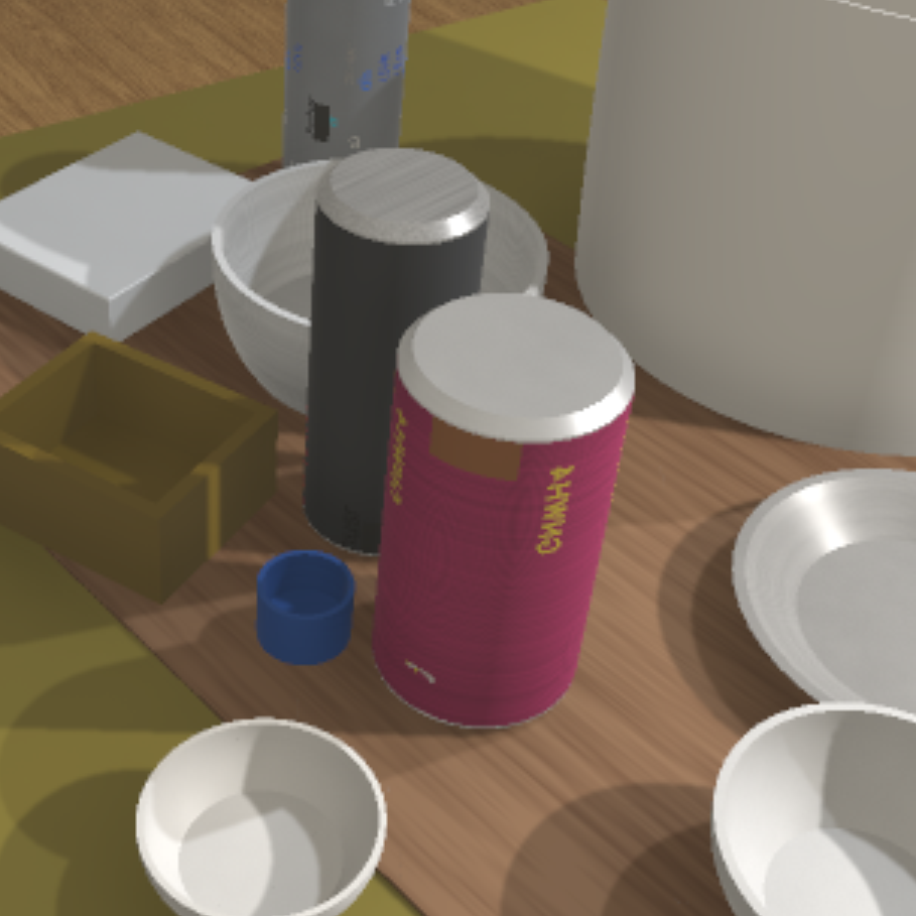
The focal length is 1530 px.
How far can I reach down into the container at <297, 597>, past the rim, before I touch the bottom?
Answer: Roughly 0.6 in
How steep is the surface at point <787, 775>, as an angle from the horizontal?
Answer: Roughly 58°
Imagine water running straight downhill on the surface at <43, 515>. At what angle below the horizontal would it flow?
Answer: Roughly 90°
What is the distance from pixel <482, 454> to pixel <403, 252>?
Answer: Roughly 3.0 in
